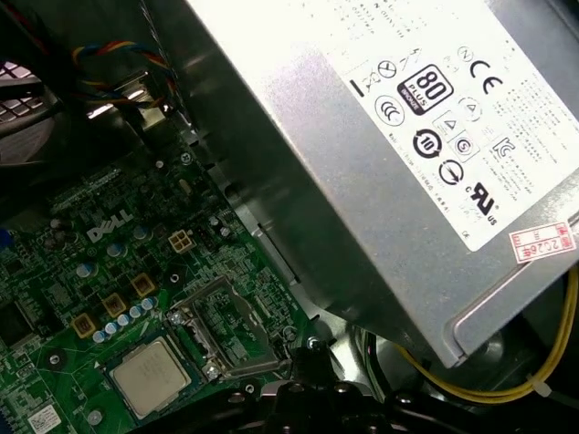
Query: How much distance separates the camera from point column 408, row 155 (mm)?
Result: roughly 80 mm
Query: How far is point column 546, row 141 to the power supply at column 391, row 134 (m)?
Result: roughly 0.038 m
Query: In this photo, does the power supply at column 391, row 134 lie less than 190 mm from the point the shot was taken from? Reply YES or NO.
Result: YES
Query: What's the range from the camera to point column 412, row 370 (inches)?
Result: roughly 8.7 in
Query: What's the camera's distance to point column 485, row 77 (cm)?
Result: roughly 8.5 cm
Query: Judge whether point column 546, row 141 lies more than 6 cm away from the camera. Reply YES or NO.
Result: YES
